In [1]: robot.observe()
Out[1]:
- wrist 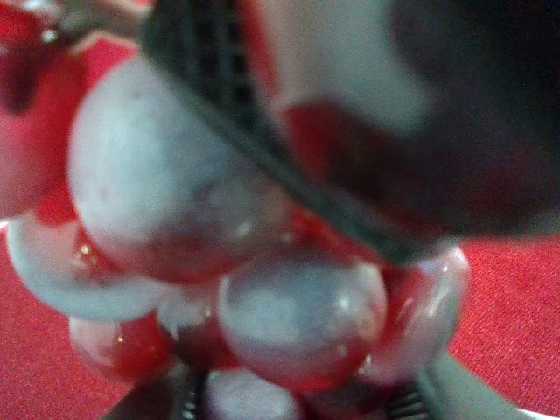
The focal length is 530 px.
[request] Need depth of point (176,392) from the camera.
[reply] around 8.3 centimeters
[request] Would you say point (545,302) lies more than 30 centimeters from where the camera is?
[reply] yes
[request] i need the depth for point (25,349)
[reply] around 34.8 centimeters
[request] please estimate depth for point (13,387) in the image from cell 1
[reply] around 33.2 centimeters
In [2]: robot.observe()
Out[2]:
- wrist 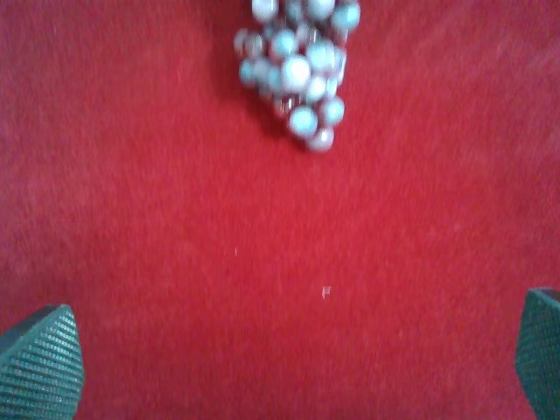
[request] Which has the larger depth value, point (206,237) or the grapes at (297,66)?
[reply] point (206,237)
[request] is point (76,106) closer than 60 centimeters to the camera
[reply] yes
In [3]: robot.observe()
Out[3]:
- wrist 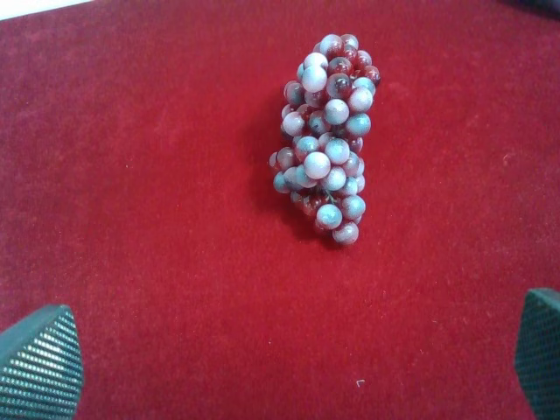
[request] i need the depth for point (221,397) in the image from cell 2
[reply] around 34.7 centimeters
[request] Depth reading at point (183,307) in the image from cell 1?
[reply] around 8.4 centimeters
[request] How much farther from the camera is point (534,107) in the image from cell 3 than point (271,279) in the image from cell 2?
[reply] 10.5 centimeters
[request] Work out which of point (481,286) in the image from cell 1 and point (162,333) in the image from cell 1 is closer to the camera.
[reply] point (162,333) in the image from cell 1
